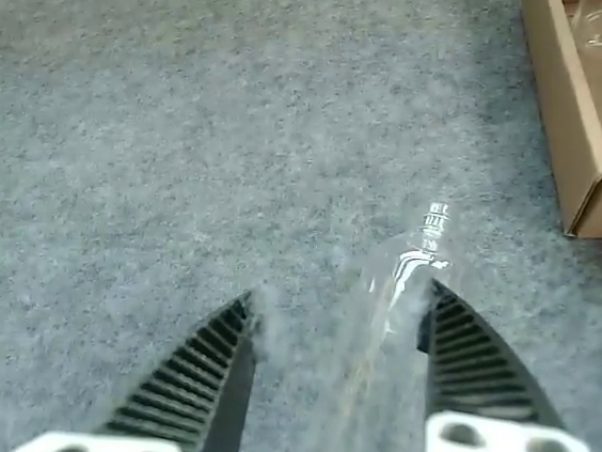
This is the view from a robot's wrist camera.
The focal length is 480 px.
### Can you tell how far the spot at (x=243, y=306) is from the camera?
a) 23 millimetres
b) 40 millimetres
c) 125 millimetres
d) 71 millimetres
c

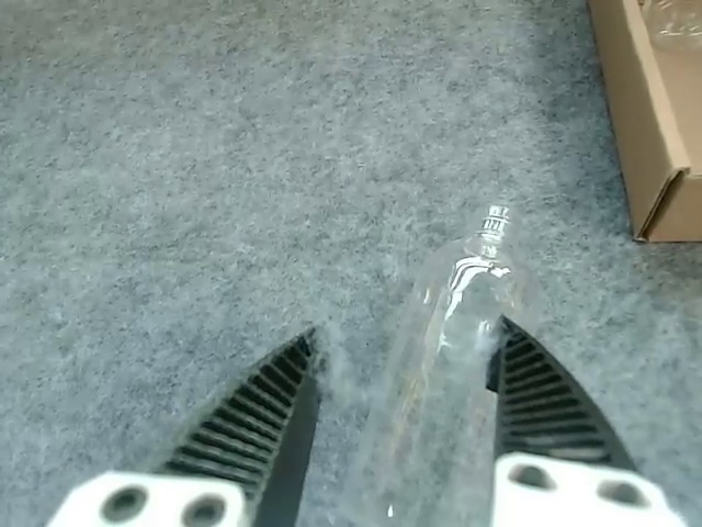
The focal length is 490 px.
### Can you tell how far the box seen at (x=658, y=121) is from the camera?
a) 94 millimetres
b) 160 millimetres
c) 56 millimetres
b

